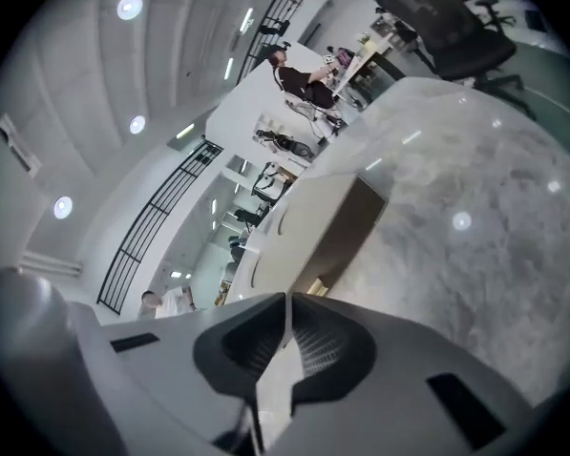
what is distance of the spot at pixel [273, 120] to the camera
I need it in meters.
About 3.275 meters from the camera.

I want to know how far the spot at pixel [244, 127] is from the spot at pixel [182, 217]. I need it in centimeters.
They're about 311.4 centimeters apart.

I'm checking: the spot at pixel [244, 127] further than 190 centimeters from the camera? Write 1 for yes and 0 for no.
1

